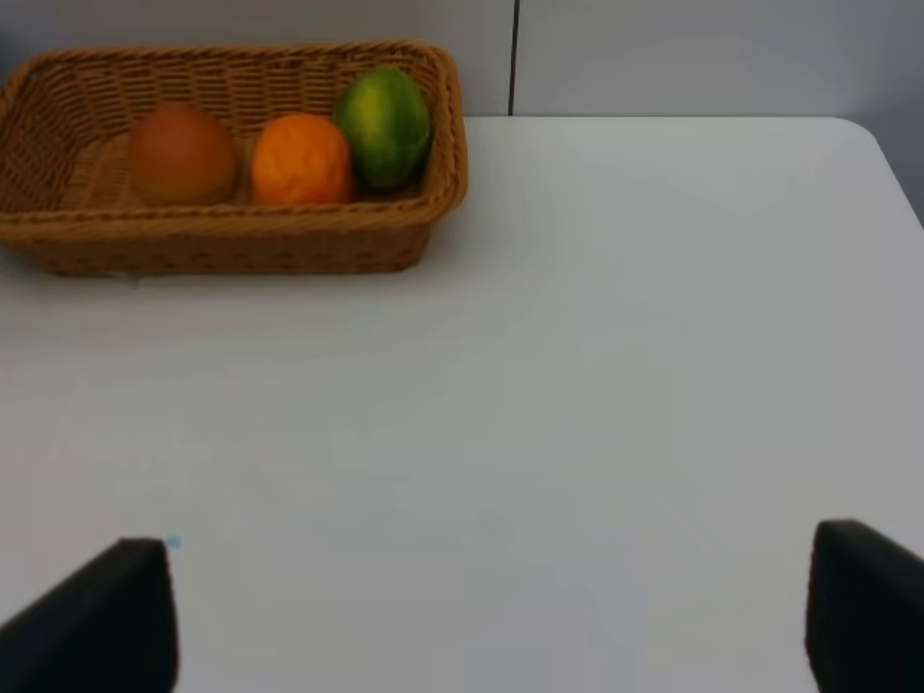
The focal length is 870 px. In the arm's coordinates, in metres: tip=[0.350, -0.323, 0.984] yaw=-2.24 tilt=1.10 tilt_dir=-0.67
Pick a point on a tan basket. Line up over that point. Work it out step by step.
Tan basket: pixel (217, 247)
Where the gripper would land: below the image
Offset right in the image: about -0.146 m
Offset up in the image: about 0.322 m
Image right, in the arm's axes = (cos(yaw), sin(yaw)) = (cos(-2.24), sin(-2.24)) = (-0.620, -0.784)
Image up, in the arm's axes = (-sin(yaw), cos(yaw)) = (0.784, -0.620)
Move = offset right * image right + offset up * image up = -0.146 * (-0.620, -0.784) + 0.322 * (0.784, -0.620) = (0.343, -0.085) m
Target = tip + move = (0.350, -0.323) + (0.343, -0.085) = (0.693, -0.408) m
Distance to move = sqrt(0.343^2 + (-0.085)^2) = 0.353 m
Lined up to begin with (within 0.02 m)? 0.353 >= 0.02, so no
